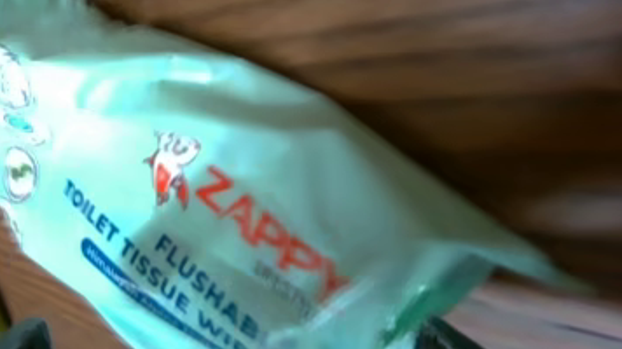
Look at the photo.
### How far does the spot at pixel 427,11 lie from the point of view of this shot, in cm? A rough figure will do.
~9 cm

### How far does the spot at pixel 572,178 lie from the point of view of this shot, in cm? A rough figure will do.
~9 cm

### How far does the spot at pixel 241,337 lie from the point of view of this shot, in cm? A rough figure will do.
~11 cm

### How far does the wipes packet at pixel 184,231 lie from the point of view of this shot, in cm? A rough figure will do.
~11 cm

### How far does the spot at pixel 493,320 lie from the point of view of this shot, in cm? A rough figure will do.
~11 cm

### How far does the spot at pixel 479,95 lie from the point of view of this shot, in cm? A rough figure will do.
~9 cm

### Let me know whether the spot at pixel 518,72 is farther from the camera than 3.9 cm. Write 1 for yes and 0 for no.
1

